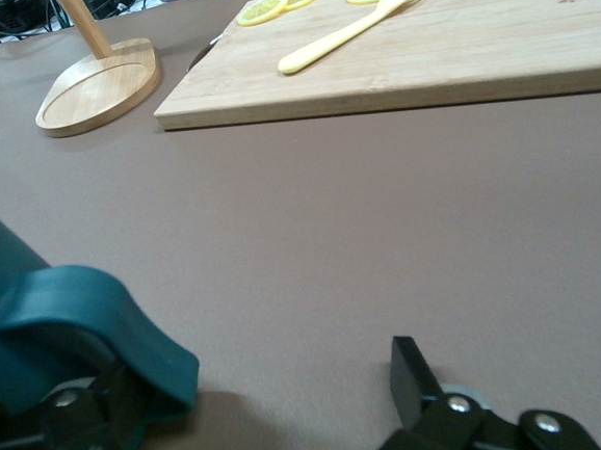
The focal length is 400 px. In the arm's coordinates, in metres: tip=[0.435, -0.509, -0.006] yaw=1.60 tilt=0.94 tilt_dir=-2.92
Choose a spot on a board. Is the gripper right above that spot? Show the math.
Board: at (453, 34)
Where the gripper would land: (277, 361)
Gap right in the picture ≈ 0.131 m
Gap up in the picture ≈ 0.214 m
Picture right, in the arm's axes = (cos(yaw), sin(yaw)) = (cos(1.60), sin(1.60)) = (-0.029, 1.000)
Picture up, in the arm's axes = (-sin(yaw), cos(yaw)) = (-1.000, -0.029)
Move = gap right * picture right + gap up * picture up = 0.131 * (-0.029, 1.000) + 0.214 * (-1.000, -0.029) = (-0.218, 0.125) m
New position = tip + move = (0.435, -0.509) + (-0.218, 0.125) = (0.217, -0.384) m
Distance to move = sqrt((-0.218)^2 + 0.125^2) = 0.251 m
Lined up (within 0.02 m)? 0.251 >= 0.02, so no
